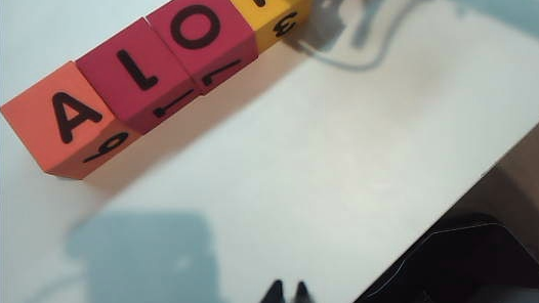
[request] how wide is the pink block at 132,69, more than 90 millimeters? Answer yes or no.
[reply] No.
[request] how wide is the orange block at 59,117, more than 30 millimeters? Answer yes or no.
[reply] Yes.
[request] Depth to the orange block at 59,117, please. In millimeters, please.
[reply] Approximately 278 millimeters.
